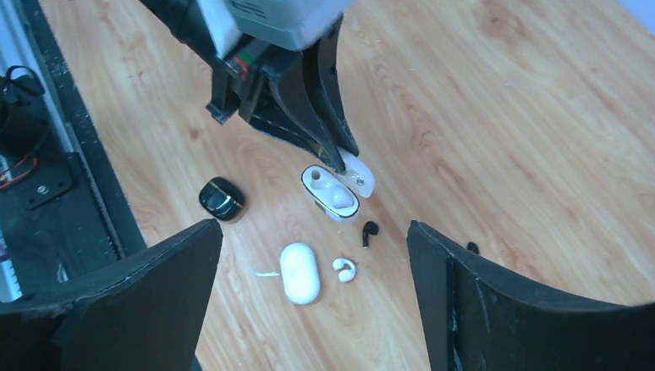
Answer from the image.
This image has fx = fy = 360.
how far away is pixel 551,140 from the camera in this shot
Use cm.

44.9 centimeters

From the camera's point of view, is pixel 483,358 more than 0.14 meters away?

no

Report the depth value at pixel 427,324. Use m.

0.119 meters

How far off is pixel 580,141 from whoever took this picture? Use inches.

17.5 inches

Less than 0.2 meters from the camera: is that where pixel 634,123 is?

no

